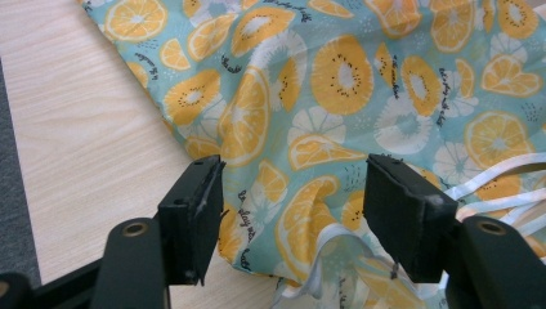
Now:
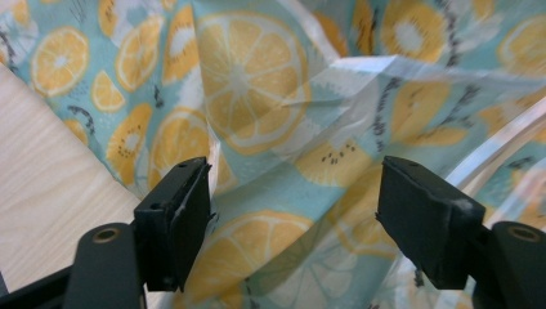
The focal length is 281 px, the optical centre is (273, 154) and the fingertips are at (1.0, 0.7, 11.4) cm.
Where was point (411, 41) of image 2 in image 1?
[419, 90]
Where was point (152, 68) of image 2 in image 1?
[221, 43]
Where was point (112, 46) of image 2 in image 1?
[189, 25]
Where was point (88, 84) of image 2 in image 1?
[158, 43]
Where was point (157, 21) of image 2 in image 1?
[233, 15]
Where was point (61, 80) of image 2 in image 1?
[133, 32]
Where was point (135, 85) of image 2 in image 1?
[203, 57]
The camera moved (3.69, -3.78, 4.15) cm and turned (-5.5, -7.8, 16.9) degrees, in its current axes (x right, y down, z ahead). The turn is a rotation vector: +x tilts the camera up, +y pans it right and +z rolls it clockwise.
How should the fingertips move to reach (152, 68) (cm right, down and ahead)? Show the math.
Match in image 1: (221, 43)
Lens distortion: small
Without the rotation = (221, 43) rotated by (5.5, 7.8, -16.9) degrees = (224, 29)
Disparity in x = 224 - 152 = 72 px
Pixels from centre = 224 - 273 = -49 px
Depth = (focal length * move right - pixels from centre * move ahead) / disparity = (281 * 3.69 - (-49) * 4.15) / 72 = (1036.89 - (-203.35)) / 72 = 1240.24 / 72 = 17.2 cm
Right of the camera = (x - centre x) * depth / focal length = (152 - 273) * 17.2 / 281 = -7.4 cm
Down from the camera = (y - centre y) * depth / focal length = (68 - 154) * 17.2 / 281 = -5.3 cm
Offset = (right, down, depth) - fingertips = (-7.4, -5.3, 17.2) - (1.0, 0.7, 11.4) = (-8.4, -6.0, 5.8) cm
Is that point where the fingertips would close? no
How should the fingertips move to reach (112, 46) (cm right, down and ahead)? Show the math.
Match in image 1: (189, 25)
Lens distortion: small
Without the rotation = (189, 25) rotated by (5.5, 7.8, -16.9) degrees = (189, 22)
Disparity in x = 189 - 112 = 77 px
Pixels from centre = 189 - 273 = -84 px
Depth = (focal length * move right - pixels from centre * move ahead) / disparity = (281 * 3.69 - (-84) * 4.15) / 77 = (1036.89 - (-348.6)) / 77 = 1385.49 / 77 = 18.0 cm
Right of the camera = (x - centre x) * depth / focal length = (112 - 273) * 18.0 / 281 = -10.3 cm
Down from the camera = (y - centre y) * depth / focal length = (46 - 154) * 18.0 / 281 = -6.9 cm
Offset = (right, down, depth) - fingertips = (-10.3, -6.9, 18.0) - (1.0, 0.7, 11.4) = (-11.3, -7.6, 6.6) cm
Is that point where the fingertips would close? no
